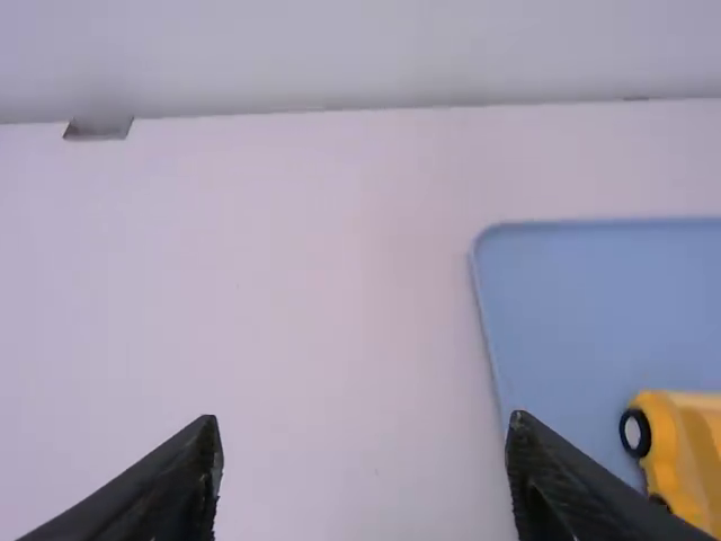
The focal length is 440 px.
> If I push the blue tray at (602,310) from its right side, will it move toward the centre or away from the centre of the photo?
toward the centre
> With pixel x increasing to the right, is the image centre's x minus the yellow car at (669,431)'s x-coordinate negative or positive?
negative
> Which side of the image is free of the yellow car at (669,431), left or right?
left
